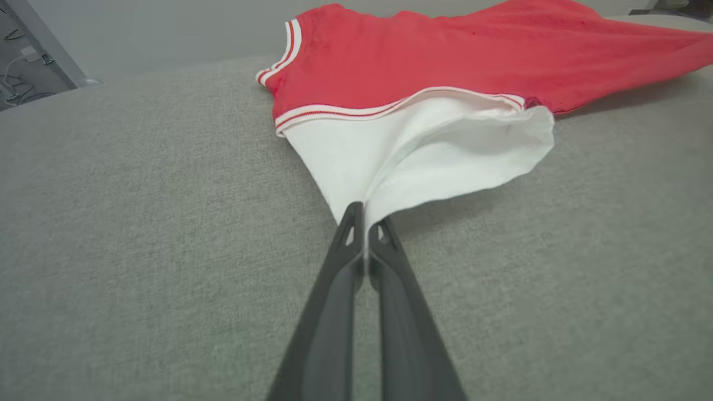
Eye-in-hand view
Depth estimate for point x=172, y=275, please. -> 13.5cm
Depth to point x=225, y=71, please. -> 26.0cm
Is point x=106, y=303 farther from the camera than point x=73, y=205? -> no
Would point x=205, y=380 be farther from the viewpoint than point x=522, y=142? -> no
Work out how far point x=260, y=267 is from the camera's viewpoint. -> 13.7cm
